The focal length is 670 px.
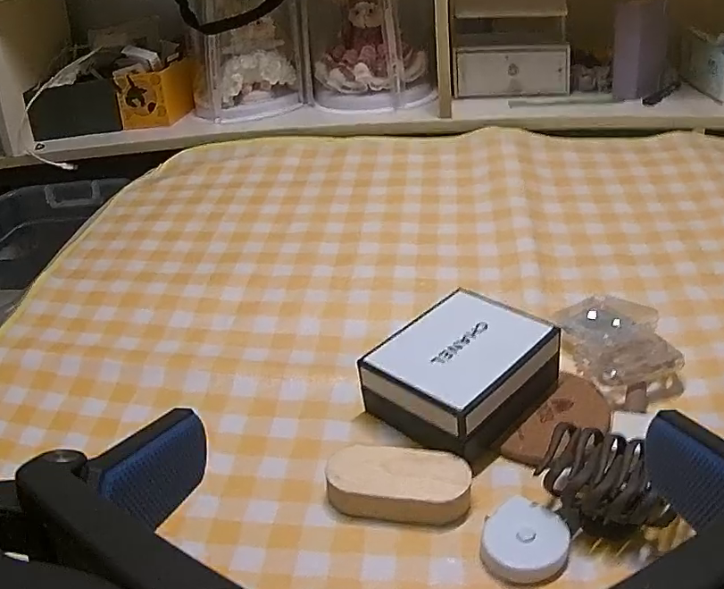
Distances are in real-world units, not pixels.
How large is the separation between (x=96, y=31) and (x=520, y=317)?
0.93m

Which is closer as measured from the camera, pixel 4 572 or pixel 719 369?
pixel 4 572

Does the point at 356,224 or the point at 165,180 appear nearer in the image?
the point at 356,224

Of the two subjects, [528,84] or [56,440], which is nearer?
[56,440]

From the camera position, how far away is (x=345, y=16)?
927 millimetres

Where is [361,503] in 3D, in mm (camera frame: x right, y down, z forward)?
(-2, 131, 402)

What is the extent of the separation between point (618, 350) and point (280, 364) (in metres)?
0.27

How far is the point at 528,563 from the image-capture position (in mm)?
348

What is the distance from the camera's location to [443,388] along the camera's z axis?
17.04 inches

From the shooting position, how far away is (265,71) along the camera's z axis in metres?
0.95

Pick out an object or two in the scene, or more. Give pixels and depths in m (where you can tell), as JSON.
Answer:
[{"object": "round cork coaster", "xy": [561, 412]}, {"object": "dark wavy hair clip", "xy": [605, 480], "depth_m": 0.363}, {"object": "clear plastic case", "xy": [619, 344]}, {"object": "white round tape measure", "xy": [525, 541], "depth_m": 0.362}, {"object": "black-and-white Chanel box", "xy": [458, 375], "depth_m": 0.440}, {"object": "oval wooden block", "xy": [397, 484], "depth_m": 0.401}]

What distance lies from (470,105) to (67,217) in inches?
25.74

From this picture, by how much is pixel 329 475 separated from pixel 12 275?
2.542ft

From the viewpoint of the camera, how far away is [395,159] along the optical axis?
2.683ft

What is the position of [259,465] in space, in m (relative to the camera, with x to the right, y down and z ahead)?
(-0.073, 0.119, 0.451)

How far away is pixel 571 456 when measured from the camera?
15.09 inches

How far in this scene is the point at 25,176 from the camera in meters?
1.02

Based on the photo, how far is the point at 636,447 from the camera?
15.08 inches
